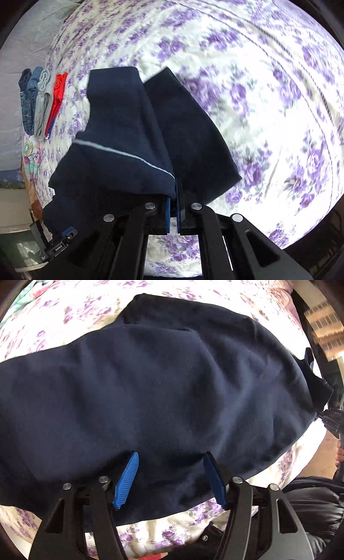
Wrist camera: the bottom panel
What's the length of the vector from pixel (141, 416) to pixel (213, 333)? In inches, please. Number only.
5
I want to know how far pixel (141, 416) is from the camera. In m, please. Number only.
0.11
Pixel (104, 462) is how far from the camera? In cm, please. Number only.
10
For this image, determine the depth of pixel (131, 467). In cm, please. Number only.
9
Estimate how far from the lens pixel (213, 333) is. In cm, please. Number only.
12
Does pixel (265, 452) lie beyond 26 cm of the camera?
nope
